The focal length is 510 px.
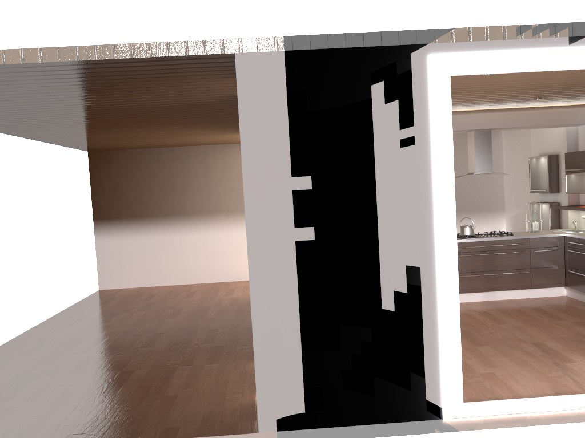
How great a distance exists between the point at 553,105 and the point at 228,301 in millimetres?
5607

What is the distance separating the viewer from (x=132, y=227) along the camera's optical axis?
32.4 feet

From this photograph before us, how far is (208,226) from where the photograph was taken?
391 inches

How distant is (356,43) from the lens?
352cm

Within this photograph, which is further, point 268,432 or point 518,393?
point 518,393

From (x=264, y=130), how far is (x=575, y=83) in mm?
3845

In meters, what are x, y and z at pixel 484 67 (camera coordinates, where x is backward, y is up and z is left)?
(-3.59, 1.08, -1.36)

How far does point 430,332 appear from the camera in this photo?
3.65 meters

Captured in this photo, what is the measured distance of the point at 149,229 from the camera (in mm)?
9884

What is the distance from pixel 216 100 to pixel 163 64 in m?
1.56

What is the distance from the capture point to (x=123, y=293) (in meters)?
9.35

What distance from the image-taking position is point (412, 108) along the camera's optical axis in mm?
3561

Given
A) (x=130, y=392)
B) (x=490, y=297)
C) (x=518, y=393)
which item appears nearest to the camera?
(x=518, y=393)

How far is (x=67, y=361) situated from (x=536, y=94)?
20.3ft

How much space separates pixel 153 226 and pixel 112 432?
641cm

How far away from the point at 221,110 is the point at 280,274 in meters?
2.89

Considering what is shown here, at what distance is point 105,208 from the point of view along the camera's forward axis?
9.83 m

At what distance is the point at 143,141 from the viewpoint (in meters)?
8.52

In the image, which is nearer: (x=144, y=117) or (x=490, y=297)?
(x=144, y=117)

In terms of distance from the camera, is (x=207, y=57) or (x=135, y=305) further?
(x=135, y=305)

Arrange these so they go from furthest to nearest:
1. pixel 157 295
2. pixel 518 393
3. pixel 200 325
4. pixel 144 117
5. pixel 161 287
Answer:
pixel 161 287 → pixel 157 295 → pixel 200 325 → pixel 144 117 → pixel 518 393

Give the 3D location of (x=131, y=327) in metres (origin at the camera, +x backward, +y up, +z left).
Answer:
(-6.89, -1.47, 2.20)

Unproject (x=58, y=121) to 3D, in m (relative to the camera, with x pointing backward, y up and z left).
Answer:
(-5.99, 1.15, 2.77)
